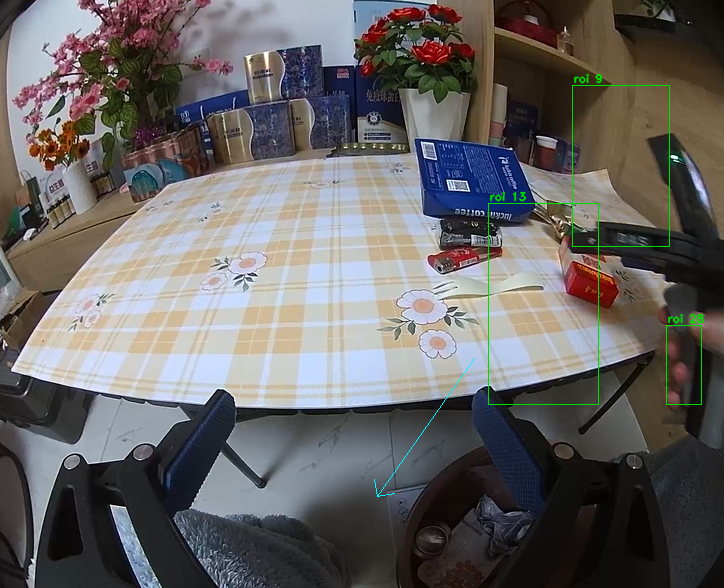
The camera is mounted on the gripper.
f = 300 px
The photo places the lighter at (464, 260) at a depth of 26.2 centimetres.
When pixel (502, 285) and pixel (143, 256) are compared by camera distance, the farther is pixel (143, 256).
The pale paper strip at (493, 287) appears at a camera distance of 24.5 centimetres.
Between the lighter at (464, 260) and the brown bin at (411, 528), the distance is 26.4 centimetres.
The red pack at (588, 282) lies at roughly 22.4 centimetres from the camera.
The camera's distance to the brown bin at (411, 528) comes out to 21.4 centimetres.
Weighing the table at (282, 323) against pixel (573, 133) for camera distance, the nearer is the table at (282, 323).
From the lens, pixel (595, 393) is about 64.9 centimetres away.
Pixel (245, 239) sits 31.7 centimetres from the camera.
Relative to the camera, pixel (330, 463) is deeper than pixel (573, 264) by 33.3 centimetres.
